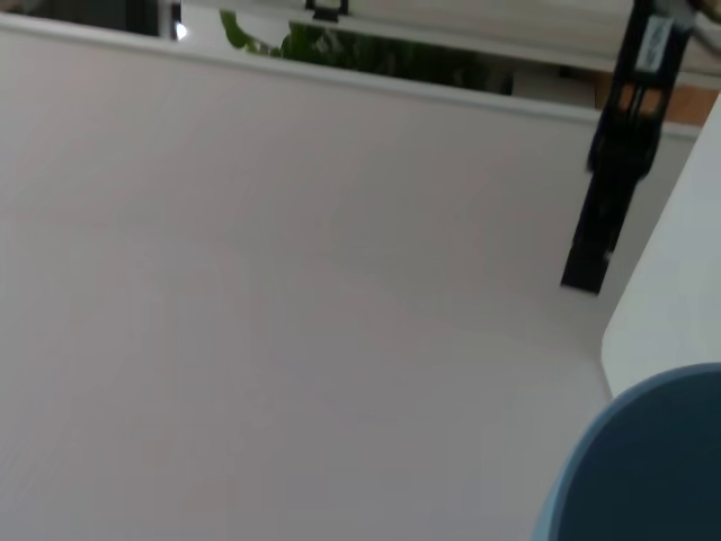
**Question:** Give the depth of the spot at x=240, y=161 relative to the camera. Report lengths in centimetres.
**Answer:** Around 93.0 centimetres.

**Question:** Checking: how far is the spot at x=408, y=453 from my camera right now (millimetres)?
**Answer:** Close to 584 millimetres.

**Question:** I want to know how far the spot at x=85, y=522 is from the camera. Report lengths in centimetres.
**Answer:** I'd say 49.9 centimetres.

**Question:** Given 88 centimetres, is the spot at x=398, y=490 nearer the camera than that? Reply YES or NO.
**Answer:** YES

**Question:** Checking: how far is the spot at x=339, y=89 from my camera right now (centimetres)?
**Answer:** Its depth is about 113.0 centimetres.

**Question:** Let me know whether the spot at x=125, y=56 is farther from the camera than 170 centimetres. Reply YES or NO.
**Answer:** NO

